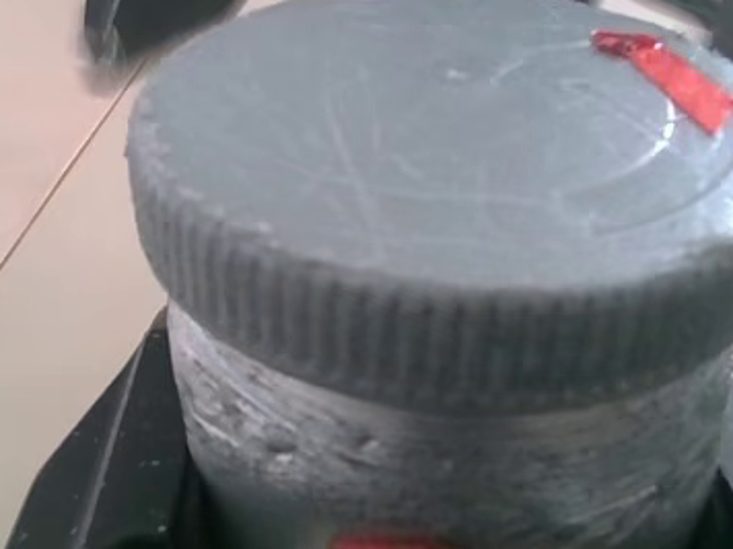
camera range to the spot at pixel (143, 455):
6 centimetres
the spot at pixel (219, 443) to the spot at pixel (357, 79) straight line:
3 centimetres
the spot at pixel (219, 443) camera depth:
6 centimetres
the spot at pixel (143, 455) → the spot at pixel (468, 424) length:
3 centimetres
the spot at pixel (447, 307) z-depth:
5 centimetres
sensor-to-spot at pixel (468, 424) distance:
5 centimetres
